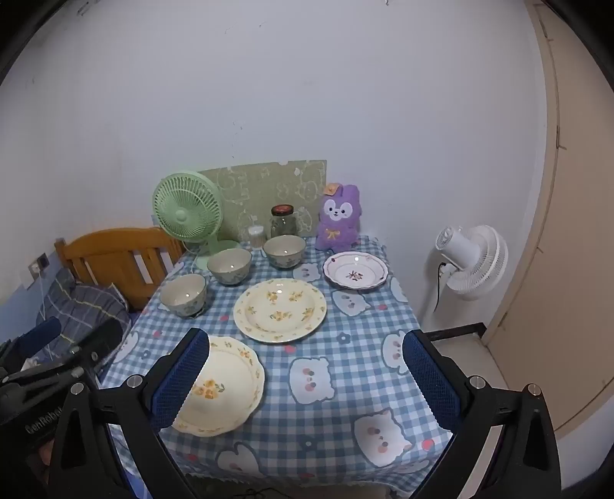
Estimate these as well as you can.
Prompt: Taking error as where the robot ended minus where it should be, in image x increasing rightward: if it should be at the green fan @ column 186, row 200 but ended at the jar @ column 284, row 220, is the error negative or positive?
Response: positive

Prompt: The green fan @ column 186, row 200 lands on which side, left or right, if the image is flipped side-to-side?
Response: right

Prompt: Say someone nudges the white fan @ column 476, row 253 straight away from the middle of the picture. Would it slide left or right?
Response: right

